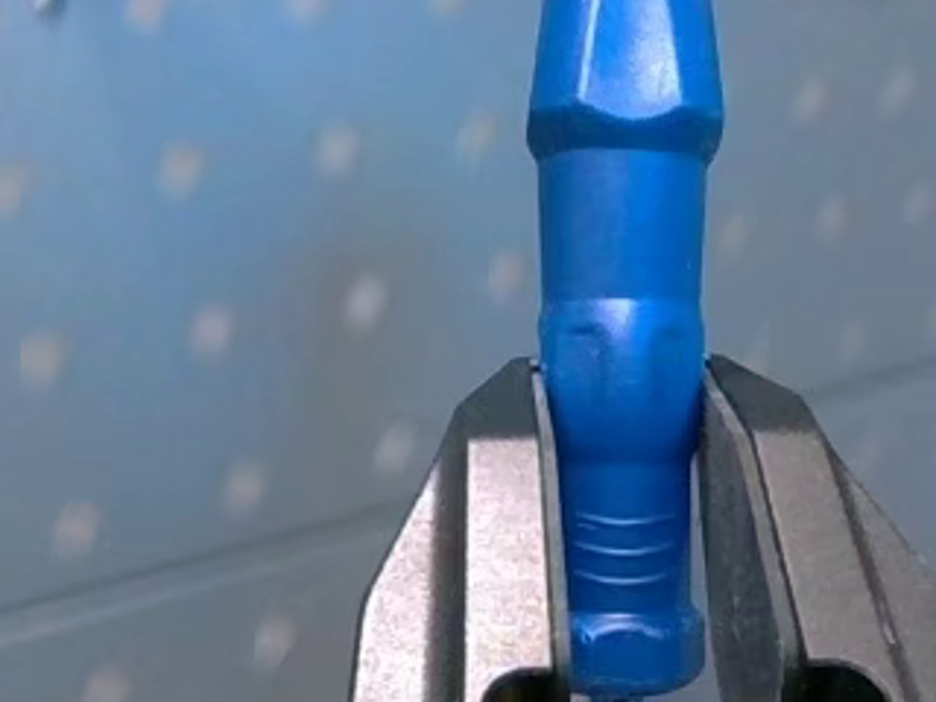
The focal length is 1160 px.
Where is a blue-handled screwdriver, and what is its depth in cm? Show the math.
Pixel: (624, 276)
Endpoints: (542, 345), (703, 345)
Span in pixels = 703 - 542 = 161 px
Real span: about 2.5 cm
Distance = focal length * real span / span in pixels = 1160 * 2.5 / 161 = 18.0 cm
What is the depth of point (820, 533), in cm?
13.9
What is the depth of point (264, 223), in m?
0.190
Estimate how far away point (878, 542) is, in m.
0.137
